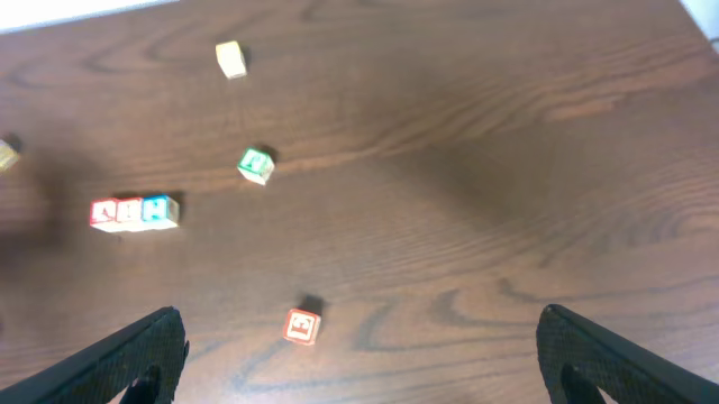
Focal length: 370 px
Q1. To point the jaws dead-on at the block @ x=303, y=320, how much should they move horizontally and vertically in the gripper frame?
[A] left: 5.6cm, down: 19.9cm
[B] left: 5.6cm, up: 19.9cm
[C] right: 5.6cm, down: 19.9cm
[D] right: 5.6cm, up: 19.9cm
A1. A

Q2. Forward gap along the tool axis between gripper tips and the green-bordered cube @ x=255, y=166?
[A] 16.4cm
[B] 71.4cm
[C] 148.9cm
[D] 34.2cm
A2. D

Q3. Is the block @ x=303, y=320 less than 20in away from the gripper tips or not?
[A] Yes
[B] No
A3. A

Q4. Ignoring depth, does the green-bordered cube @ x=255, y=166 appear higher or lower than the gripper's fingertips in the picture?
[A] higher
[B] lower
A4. A

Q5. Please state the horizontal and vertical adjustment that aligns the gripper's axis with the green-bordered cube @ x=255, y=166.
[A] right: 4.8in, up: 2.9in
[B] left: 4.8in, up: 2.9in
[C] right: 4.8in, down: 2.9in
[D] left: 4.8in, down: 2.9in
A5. D

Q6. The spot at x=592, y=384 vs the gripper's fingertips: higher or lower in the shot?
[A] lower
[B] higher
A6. A

